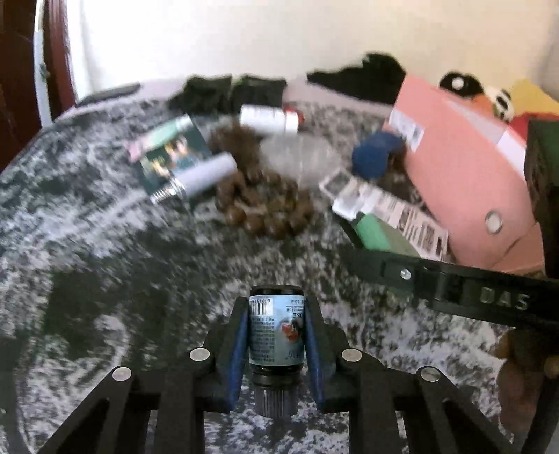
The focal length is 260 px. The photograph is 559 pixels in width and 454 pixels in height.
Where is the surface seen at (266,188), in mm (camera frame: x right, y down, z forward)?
(-14, -52, 274)

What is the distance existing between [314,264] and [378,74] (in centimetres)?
58.6

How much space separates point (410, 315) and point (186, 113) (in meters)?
0.406

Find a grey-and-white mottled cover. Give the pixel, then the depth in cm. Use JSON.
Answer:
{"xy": [104, 244], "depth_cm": 20.0}

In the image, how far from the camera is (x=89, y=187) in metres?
0.243

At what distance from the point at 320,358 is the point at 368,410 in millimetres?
24

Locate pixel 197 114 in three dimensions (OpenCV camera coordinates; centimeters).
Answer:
(-13.0, -19.4, 37.0)

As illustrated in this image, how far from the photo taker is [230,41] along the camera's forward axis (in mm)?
511

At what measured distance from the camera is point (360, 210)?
0.841 feet

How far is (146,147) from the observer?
10.22 inches

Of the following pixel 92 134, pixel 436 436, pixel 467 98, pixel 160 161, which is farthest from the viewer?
pixel 467 98

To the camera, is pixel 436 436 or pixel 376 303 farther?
pixel 376 303

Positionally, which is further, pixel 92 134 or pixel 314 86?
pixel 314 86

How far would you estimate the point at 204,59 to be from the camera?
54.3cm

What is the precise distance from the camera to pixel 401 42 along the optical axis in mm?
487

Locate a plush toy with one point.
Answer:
(503, 101)

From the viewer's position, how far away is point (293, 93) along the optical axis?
481mm

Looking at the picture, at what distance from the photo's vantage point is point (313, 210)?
0.842 feet

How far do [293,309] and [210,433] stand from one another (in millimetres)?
112
